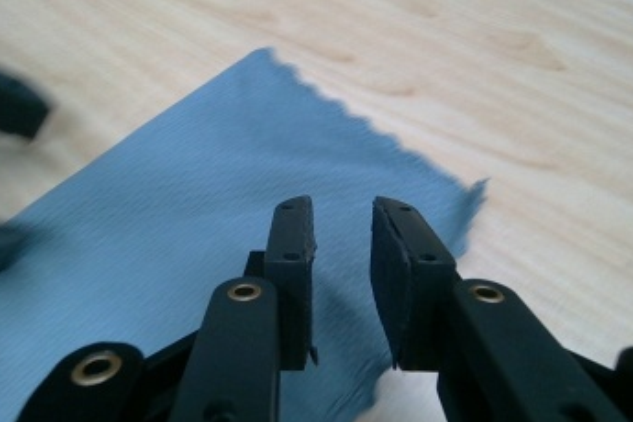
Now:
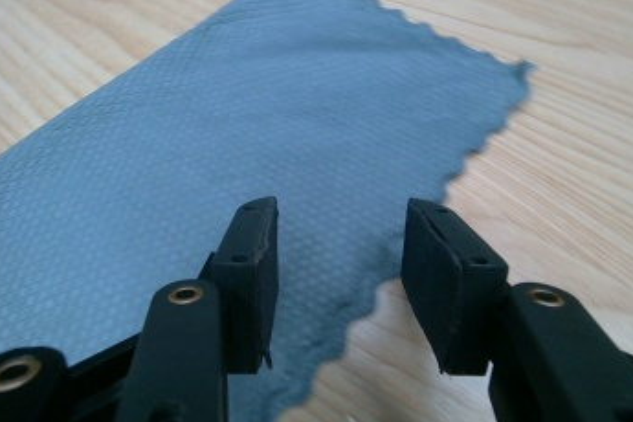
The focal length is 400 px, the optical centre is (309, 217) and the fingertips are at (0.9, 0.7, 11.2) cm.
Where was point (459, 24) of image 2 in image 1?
[427, 134]
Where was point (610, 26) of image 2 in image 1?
[575, 144]
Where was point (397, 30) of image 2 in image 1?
[361, 141]
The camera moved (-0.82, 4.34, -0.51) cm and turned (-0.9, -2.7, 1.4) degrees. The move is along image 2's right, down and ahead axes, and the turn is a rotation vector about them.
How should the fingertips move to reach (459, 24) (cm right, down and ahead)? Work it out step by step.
In image 1: (427, 134)
Lens distortion: small
Corrected for the turn = (427, 134) rotated by (0.9, 2.7, -1.4) degrees = (446, 123)
Parallax in y = 123 − 24 = 99 px
Pixels from centre = 123 − 217 = -94 px
Depth = (focal length × move down − pixels from centre × move ahead) ÷ parallax = (400 × 4.34 − (-94) × (-0.51)) ÷ 99 = (1736 − 47.94) ÷ 99 = 1688.06 ÷ 99 = 17.1 cm
Right of the camera = (x − centre x) × depth ÷ focal length = (459 − 309) × 17.1 ÷ 400 = 6.4 cm
Down from the camera = (y − centre y) × depth ÷ focal length = (24 − 217) × 17.1 ÷ 400 = -8.3 cm
From the fingertips = (right, down, depth) − fingertips = (6.4, -8.3, 17.1) − (0.9, 0.7, 11.2) = (5.5, -9.0, 5.9) cm
Between the fingers? no
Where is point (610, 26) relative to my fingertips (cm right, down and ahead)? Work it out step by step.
In image 1: (575, 144)
Lens distortion: small
Corrected for the turn = (575, 144) rotated by (0.9, 2.7, -1.4) degrees = (602, 128)
Parallax in y = 128 − 26 = 102 px
Pixels from centre = 128 − 217 = -89 px
Depth = (focal length × move down − pixels from centre × move ahead) ÷ parallax = (400 × 4.34 − (-89) × (-0.51)) ÷ 102 = (1736 − 45.39) ÷ 102 = 1690.61 ÷ 102 = 16.6 cm
Right of the camera = (x − centre x) × depth ÷ focal length = (610 − 309) × 16.6 ÷ 400 = 12.5 cm
Down from the camera = (y − centre y) × depth ÷ focal length = (26 − 217) × 16.6 ÷ 400 = -7.9 cm
From the fingertips = (right, down, depth) − fingertips = (12.5, -7.9, 16.6) − (0.9, 0.7, 11.2) = (11.6, -8.6, 5.4) cm
Between the fingers? no
